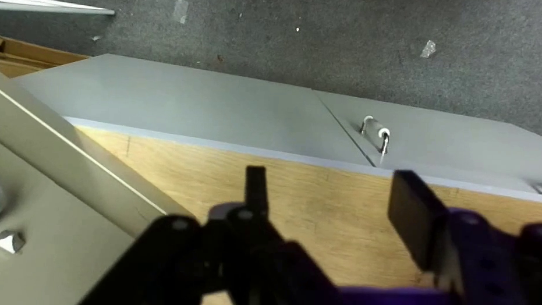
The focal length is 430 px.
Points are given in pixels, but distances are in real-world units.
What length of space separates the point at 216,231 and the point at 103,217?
299 millimetres

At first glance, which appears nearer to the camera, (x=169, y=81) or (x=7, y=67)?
(x=169, y=81)

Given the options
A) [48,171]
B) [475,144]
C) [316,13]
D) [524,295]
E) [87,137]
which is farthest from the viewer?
[316,13]

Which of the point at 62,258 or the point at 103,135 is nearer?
the point at 62,258

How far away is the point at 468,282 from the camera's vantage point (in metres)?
0.09

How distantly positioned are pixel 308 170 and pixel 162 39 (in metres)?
0.97

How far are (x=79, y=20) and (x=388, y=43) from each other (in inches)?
37.86

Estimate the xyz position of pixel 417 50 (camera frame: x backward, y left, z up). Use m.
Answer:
(-1.377, -0.456, 0.319)

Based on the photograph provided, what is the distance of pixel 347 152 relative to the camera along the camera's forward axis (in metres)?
0.65

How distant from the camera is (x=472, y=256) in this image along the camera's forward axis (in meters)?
0.10

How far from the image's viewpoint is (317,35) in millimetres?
1343

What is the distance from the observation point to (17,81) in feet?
2.22

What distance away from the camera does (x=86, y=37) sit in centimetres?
130.2

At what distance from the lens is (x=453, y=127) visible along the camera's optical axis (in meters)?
1.08

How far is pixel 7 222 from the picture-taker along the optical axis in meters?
0.29

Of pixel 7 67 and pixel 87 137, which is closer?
pixel 87 137

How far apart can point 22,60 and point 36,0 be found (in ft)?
0.65

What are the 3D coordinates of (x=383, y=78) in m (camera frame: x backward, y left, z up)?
(-1.396, -0.359, 0.237)

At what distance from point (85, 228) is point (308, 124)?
506mm

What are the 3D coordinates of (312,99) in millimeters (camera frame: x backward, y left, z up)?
(-1113, -105, 136)

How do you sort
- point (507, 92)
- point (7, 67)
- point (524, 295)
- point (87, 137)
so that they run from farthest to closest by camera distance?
point (507, 92) > point (7, 67) > point (87, 137) > point (524, 295)

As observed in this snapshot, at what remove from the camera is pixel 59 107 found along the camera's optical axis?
21.65 inches

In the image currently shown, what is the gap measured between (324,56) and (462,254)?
1.31m
